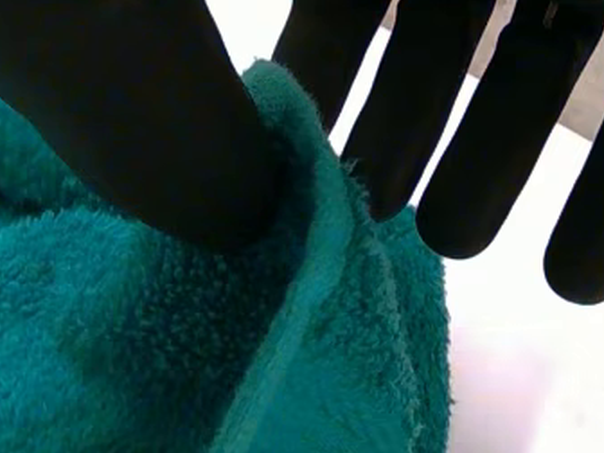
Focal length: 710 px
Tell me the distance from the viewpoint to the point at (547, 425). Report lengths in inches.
8.8 in.
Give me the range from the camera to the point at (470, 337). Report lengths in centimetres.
The camera is 25.5 cm from the point at (470, 337).
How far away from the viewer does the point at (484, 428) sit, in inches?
The point at (484, 428) sits about 8.4 in away.
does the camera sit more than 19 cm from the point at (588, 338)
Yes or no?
yes
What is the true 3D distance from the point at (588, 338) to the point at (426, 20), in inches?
I'd say 7.9 in.
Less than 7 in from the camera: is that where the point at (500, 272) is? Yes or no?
no
